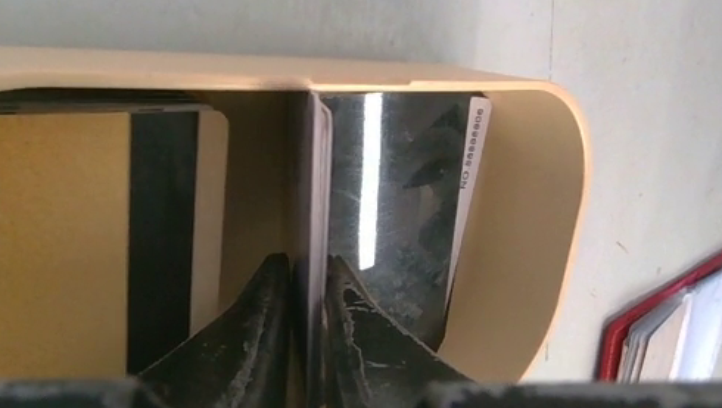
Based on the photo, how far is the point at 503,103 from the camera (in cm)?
18.8

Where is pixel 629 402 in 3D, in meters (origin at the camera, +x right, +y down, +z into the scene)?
(0.014, 0.011, 0.035)

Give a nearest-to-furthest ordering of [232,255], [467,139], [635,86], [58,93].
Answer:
[58,93] → [232,255] → [467,139] → [635,86]

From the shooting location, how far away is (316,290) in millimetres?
120

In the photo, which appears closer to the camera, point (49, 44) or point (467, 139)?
point (49, 44)

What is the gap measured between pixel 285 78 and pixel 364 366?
0.052m

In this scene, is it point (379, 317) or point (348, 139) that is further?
point (348, 139)

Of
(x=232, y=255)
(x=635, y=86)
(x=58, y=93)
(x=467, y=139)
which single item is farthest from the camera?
(x=635, y=86)

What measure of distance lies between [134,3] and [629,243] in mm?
277

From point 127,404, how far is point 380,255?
0.145 meters

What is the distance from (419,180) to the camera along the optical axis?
0.178 metres

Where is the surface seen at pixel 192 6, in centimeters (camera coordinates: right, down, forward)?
(-3.8, -4.4, 13.8)

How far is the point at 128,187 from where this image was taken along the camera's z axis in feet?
0.341

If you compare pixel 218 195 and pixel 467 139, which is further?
pixel 467 139

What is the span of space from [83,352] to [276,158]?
0.069 meters

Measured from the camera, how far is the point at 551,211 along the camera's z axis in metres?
0.194

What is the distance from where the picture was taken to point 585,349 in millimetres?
334

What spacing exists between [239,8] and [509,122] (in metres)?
0.088

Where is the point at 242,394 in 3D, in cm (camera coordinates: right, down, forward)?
(-1.4, 2.1, 7.1)

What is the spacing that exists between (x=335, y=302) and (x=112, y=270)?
3.9 cm

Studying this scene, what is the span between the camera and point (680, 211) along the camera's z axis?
0.361m

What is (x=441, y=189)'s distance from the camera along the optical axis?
0.608ft

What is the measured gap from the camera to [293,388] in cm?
12.7
